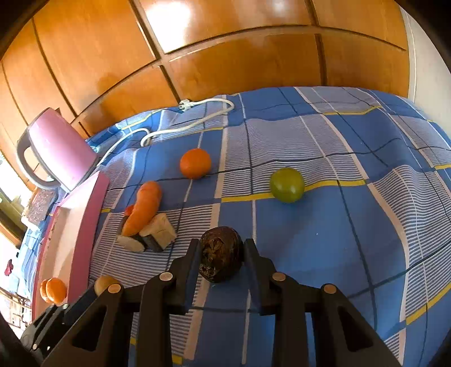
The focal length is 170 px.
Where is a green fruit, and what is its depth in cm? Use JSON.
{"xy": [287, 185], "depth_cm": 14.3}
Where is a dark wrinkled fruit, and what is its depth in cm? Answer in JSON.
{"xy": [221, 257], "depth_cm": 11.0}
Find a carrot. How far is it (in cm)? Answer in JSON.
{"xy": [144, 207], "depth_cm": 15.5}
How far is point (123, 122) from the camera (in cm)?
42.4
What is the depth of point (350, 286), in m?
0.086
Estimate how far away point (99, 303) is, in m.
0.052
